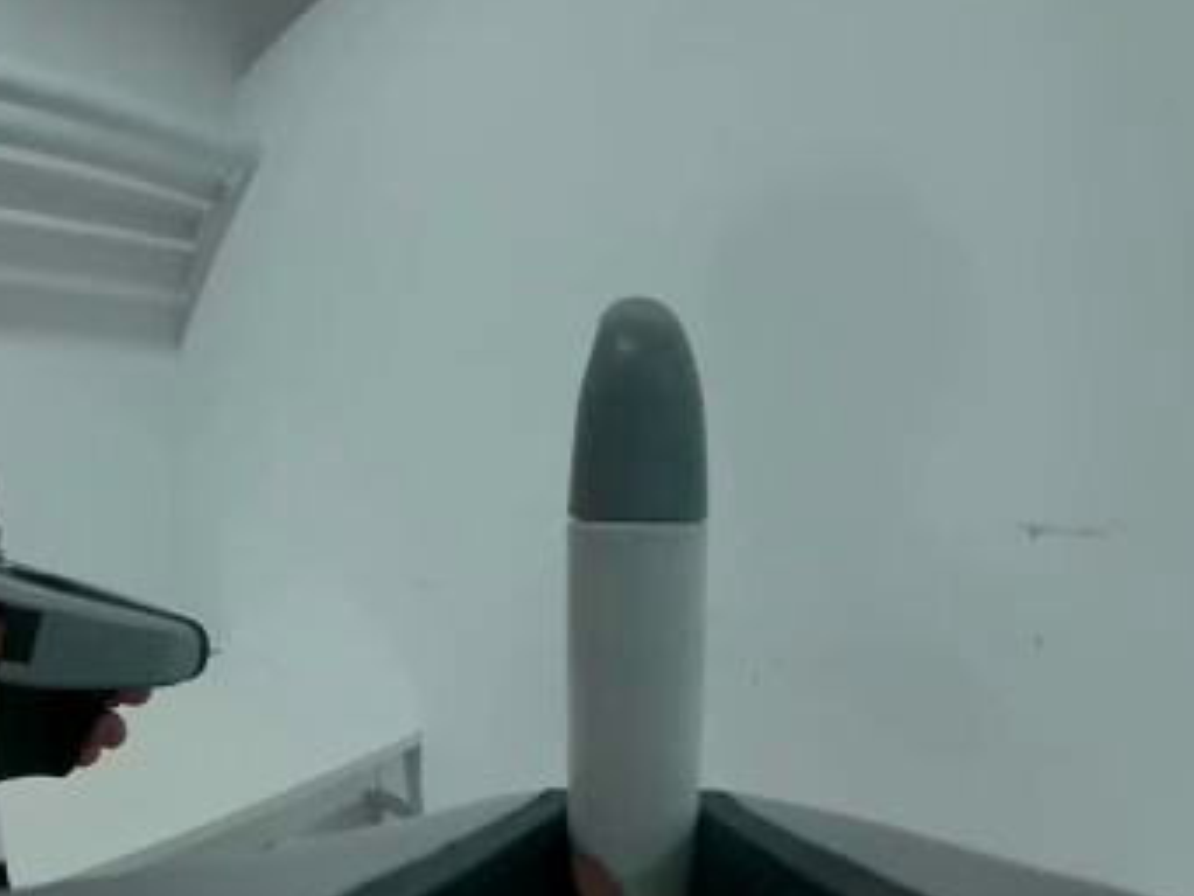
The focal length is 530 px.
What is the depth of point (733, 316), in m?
0.53
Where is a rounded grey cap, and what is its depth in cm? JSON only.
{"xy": [642, 425], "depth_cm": 8.4}
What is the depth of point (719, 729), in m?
0.56
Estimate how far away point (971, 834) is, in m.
0.44
